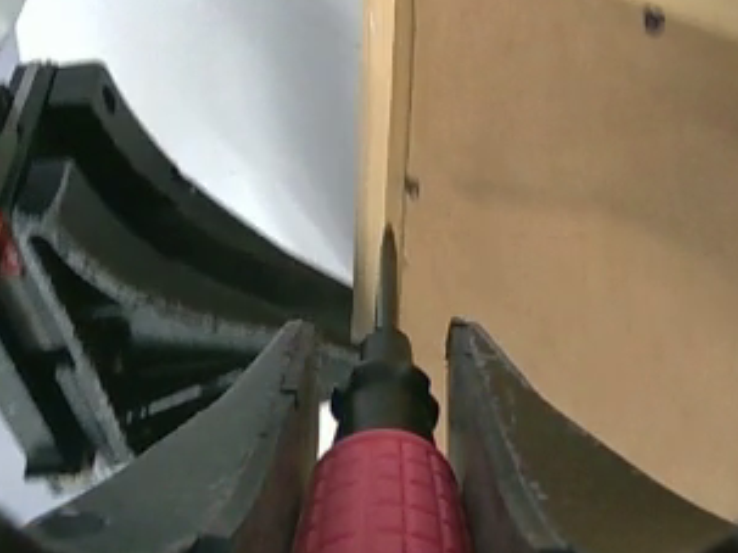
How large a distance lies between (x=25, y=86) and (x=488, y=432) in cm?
19.4

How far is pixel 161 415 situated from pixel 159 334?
3.0cm

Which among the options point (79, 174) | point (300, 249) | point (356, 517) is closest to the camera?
point (356, 517)

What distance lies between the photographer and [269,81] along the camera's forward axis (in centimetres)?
35.1

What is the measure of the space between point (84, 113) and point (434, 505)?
0.171m

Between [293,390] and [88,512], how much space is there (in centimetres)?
3.8

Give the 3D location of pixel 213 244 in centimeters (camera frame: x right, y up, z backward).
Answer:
(-4.2, 0.9, -26.2)

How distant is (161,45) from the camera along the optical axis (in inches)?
16.92

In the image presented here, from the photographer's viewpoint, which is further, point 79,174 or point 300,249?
point 300,249

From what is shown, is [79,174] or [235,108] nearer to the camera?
[79,174]

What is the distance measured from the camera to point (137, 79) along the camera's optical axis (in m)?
0.471

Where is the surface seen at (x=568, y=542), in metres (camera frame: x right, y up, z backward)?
(0.014, -0.019, -0.068)

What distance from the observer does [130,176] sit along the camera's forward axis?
251mm

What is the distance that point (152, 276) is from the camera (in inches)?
9.62

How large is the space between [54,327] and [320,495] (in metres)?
0.148

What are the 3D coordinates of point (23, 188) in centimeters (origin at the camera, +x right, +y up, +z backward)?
(-8.1, 2.1, -22.4)

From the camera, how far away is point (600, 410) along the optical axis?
0.229 meters

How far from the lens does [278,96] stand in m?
0.349

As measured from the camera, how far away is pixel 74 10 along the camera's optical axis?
532 mm

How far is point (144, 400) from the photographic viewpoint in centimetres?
26.8

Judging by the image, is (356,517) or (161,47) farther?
(161,47)

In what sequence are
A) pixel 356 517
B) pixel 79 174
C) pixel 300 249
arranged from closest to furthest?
pixel 356 517, pixel 79 174, pixel 300 249

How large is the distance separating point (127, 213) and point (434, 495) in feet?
0.551
